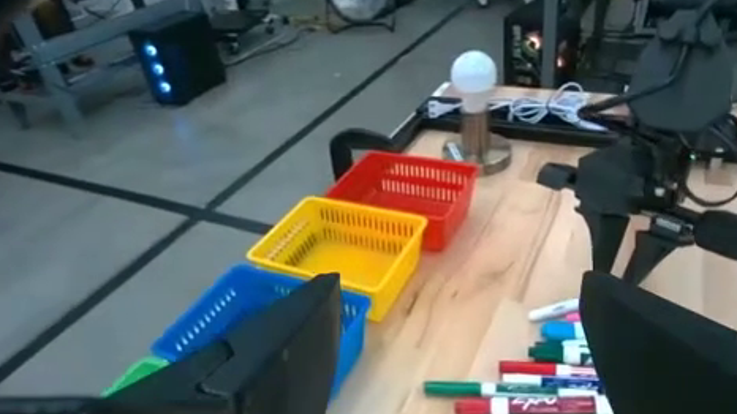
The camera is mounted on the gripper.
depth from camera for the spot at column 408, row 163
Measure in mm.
638mm.

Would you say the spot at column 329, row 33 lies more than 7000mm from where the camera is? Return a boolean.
False

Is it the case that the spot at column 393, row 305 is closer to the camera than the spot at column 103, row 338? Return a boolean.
True

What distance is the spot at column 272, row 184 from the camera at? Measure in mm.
2477mm.

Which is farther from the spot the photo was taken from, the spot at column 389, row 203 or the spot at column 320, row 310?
The spot at column 389, row 203.

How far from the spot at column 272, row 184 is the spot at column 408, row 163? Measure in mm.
1905mm.

